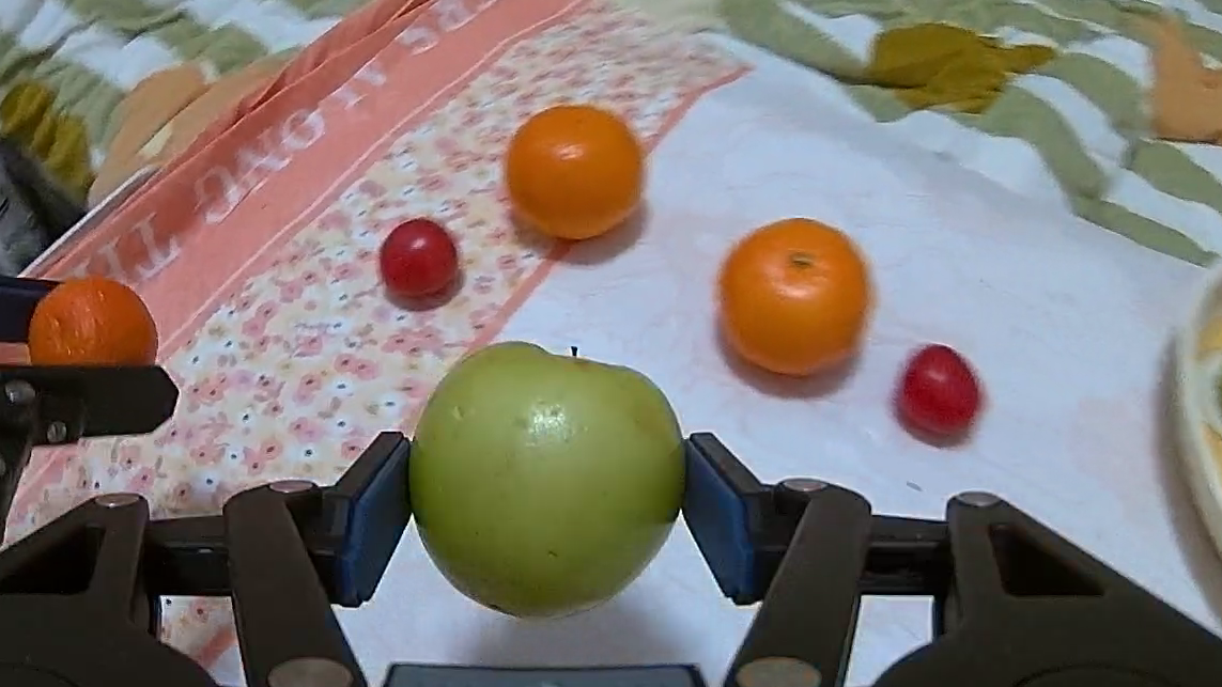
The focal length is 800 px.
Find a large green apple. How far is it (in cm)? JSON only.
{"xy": [544, 463], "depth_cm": 11.8}
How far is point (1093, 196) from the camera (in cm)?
57.9
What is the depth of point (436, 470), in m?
0.12
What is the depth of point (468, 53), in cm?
43.5
